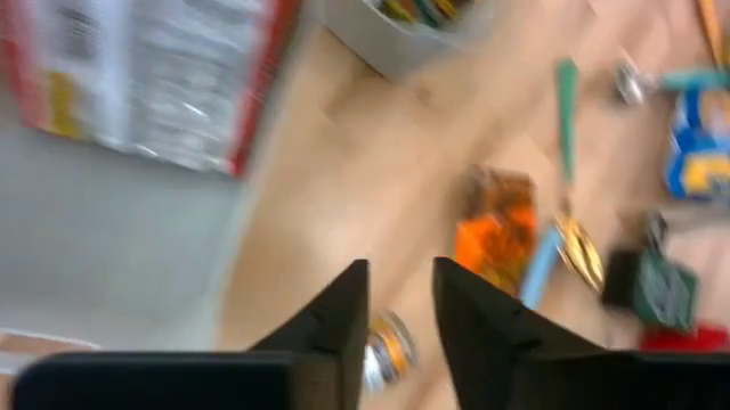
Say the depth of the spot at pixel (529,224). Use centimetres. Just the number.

26.8

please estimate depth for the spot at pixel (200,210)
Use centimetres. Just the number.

22.3

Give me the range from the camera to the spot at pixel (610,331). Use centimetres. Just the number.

33.7

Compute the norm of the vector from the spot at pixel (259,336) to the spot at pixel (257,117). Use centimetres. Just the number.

13.5

